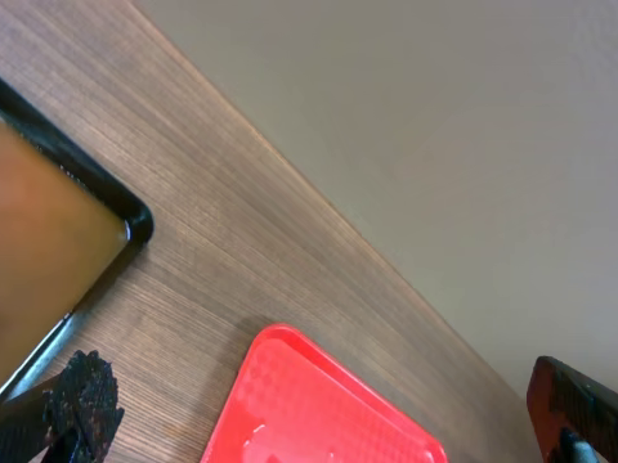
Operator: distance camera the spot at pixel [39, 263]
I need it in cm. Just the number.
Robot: 32.6
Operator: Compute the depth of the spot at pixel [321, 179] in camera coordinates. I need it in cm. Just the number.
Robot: 57.0
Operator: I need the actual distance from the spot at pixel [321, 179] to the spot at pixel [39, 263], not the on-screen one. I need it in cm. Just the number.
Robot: 34.5
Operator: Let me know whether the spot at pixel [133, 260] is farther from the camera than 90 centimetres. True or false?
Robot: False.
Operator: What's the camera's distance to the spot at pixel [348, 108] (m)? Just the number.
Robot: 0.471
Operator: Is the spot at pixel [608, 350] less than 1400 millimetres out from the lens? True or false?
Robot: True.
